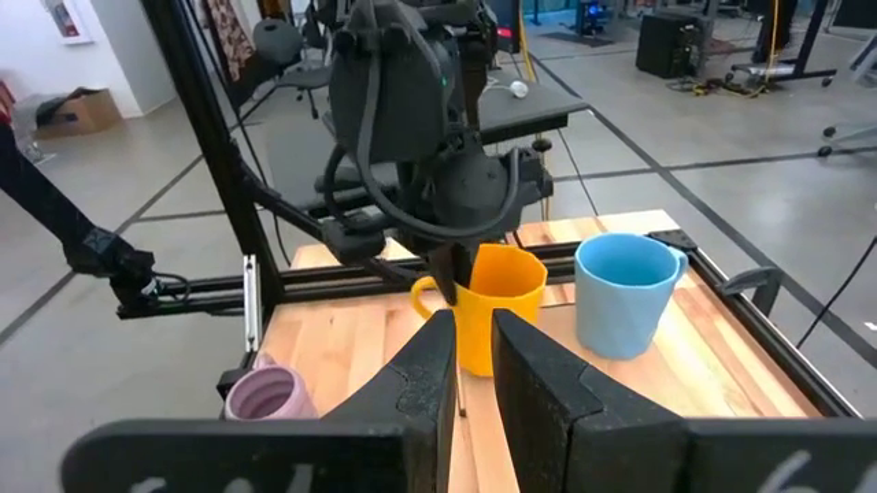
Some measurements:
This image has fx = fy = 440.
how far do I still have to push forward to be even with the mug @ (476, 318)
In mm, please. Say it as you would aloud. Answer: Two hundred forty-three millimetres
